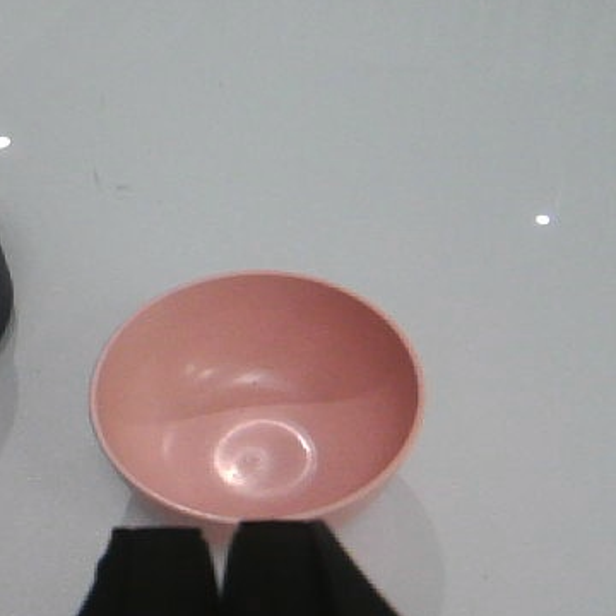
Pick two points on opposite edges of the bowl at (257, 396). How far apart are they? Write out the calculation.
True size: about 13.8 cm
Edge pixels: (91, 396), (423, 396)
Size in pixels = 423 - 91 = 332 px
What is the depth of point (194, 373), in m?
0.402
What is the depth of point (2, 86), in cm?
65.3
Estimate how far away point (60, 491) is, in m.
0.390
